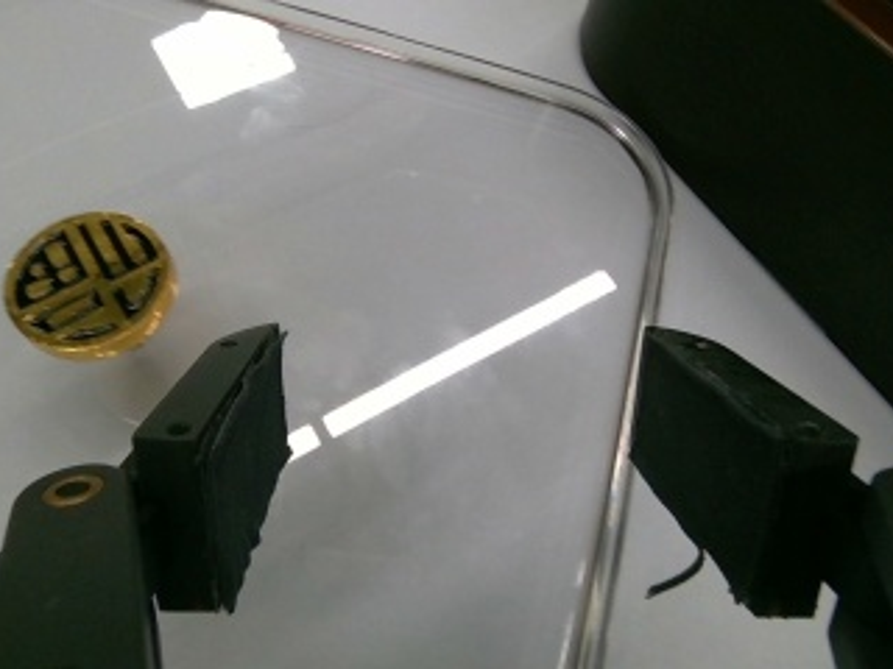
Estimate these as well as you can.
What width must the gripper clear to close on the gold medallion, in centimetres? Round it. Tell me briefly. 3 centimeters or so.
The gold medallion is how far from the camera, in centimetres? Round it. Tell me briefly. Looks like 12 centimeters.
